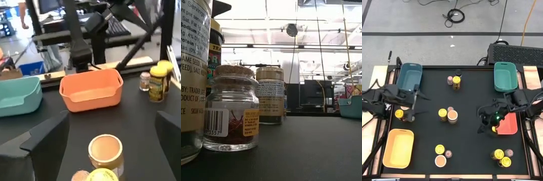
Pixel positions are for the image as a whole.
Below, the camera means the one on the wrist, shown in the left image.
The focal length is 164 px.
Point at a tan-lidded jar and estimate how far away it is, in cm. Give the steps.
Position in the image: (105, 150)
Endpoints: (88, 156), (123, 156)
Span in the image = 123 - 88 = 35 px
Real span: about 5.9 cm
Depth = focal length * real span / span in the image = 164 * 5.9 / 35 = 27.6 cm
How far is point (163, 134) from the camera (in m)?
0.095
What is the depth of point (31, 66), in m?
2.866
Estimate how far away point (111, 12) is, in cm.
31.8
